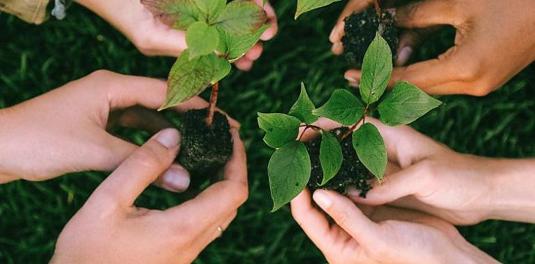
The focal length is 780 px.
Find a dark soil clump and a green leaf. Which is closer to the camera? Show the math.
Dark soil clump: at (345, 171), depth ≈ 67.5 cm
Green leaf: at (376, 70), depth ≈ 56.2 cm
Depths: 56.2 < 67.5
Closer to the camera: green leaf
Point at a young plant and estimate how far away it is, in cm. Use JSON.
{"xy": [347, 114], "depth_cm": 57.0}
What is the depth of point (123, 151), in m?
0.69
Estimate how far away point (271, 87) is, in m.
0.85
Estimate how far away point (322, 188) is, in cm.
67.8
